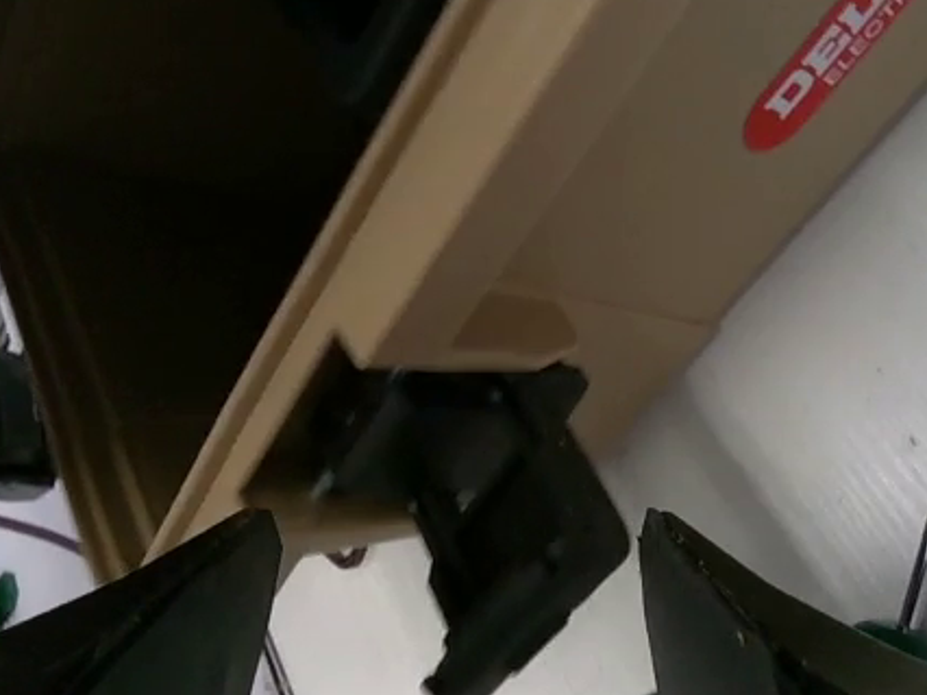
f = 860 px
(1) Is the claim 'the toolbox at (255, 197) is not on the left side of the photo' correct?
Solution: no
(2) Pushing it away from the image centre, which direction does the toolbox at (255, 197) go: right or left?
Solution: left
